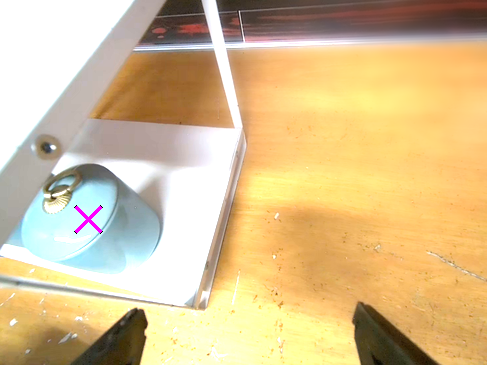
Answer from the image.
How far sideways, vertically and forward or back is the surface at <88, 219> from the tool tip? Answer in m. The end effector reaches the surface at <88, 219> with its fingertips after moving 0.114m to the left, 0.000m up and 0.071m forward.
